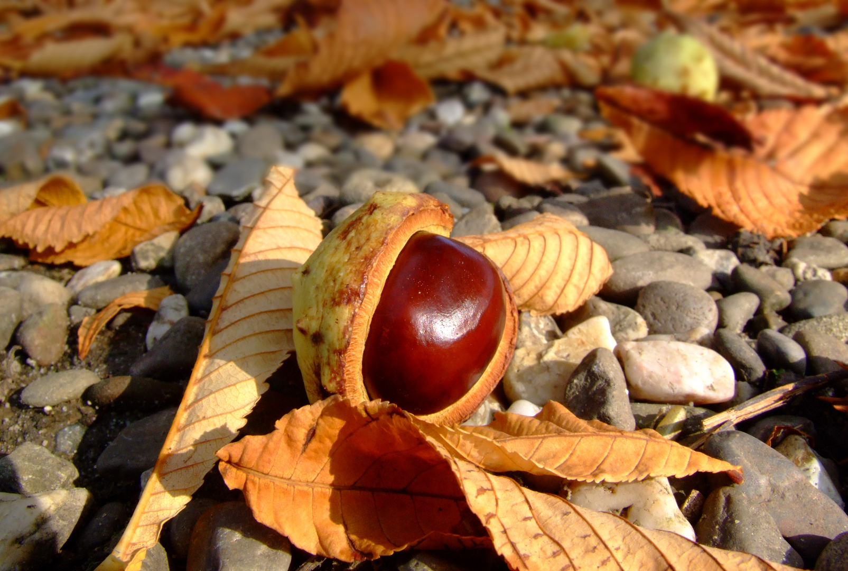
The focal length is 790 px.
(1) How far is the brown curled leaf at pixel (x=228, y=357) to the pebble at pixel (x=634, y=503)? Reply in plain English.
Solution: The distance is about 9.6 cm.
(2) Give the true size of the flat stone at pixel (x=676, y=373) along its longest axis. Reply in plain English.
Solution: I'd put the flat stone at pixel (x=676, y=373) at 3.0 cm.
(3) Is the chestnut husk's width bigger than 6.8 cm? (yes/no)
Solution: no
